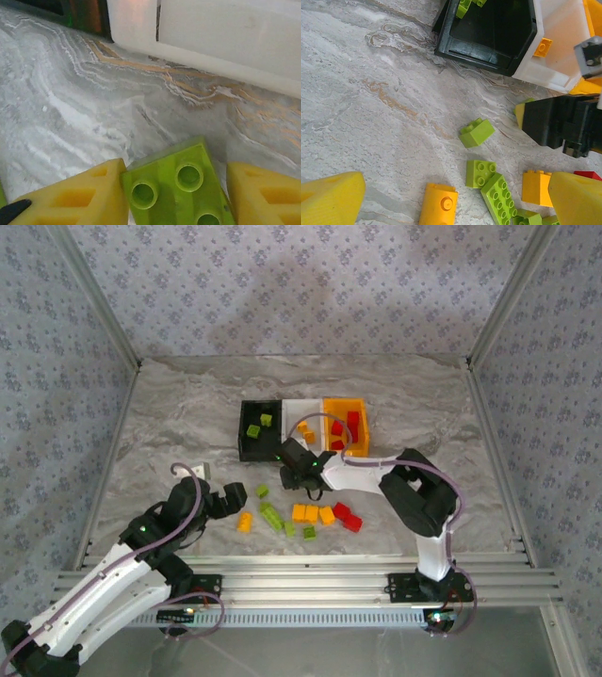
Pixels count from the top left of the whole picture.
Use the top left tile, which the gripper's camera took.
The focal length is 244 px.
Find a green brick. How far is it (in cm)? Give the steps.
Pixel: (179, 190)
Edges: (133, 216), (220, 182)
Span in the image = √((220 − 133)² + (216 − 182)²) = 93 px
Actual span ≈ 3.1 cm
Distance = focal length × actual span / span in the image = 244 × 3.1 / 93 = 8.1 cm
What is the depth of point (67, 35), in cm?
11.5
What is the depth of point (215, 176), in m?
0.080
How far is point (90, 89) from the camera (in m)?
0.112
